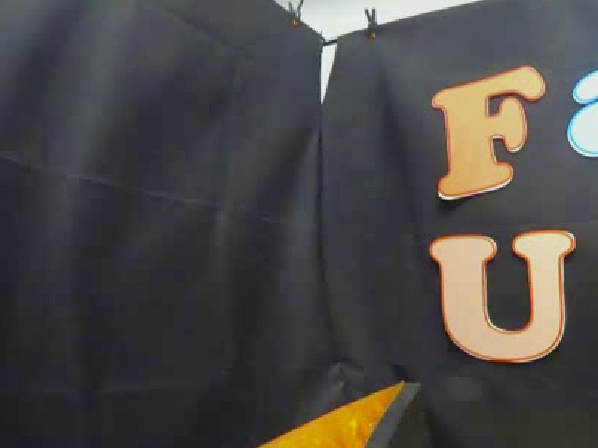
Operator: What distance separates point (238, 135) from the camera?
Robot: 104.0 cm.
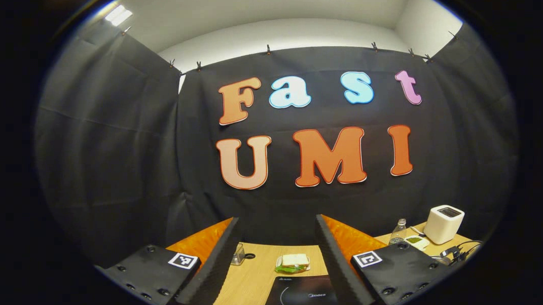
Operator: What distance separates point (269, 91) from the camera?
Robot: 82.1 cm.
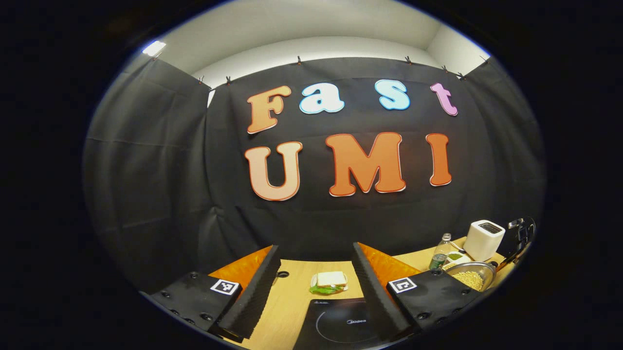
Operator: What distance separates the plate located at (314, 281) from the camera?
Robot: 44.9 cm.
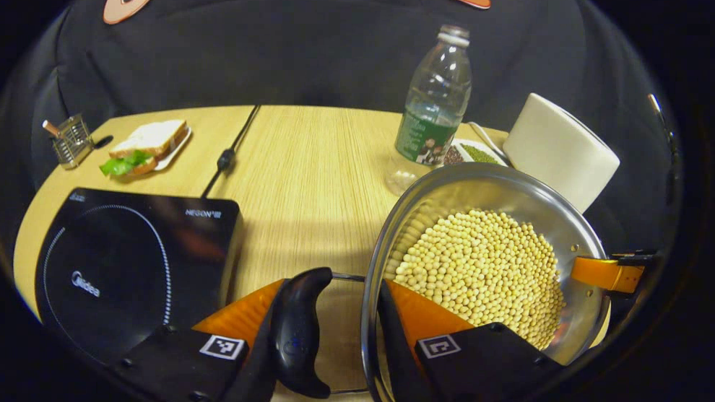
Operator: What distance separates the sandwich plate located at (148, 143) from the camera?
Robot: 22.1 cm.
